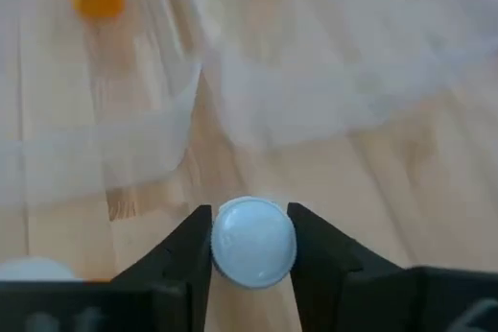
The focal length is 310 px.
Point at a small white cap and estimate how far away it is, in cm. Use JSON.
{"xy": [253, 231], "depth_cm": 8.9}
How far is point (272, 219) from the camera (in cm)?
9.0
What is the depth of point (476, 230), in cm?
17.8
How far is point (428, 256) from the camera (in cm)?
17.1
